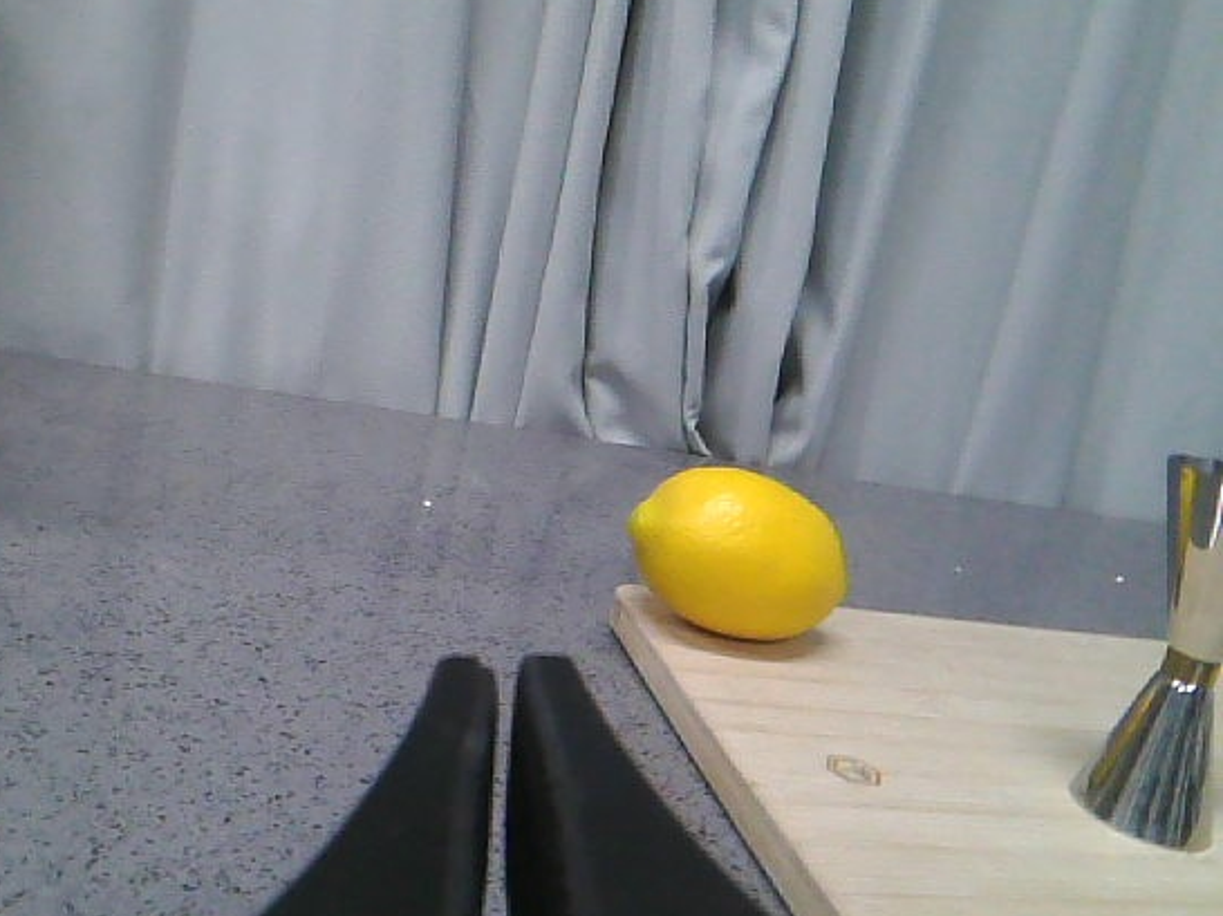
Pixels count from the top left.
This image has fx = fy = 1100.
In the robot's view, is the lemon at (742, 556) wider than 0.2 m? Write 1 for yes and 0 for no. 0
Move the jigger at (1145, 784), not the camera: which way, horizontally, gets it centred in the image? left
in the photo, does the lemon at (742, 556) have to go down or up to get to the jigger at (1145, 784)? down
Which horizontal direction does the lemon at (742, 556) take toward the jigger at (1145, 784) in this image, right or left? right
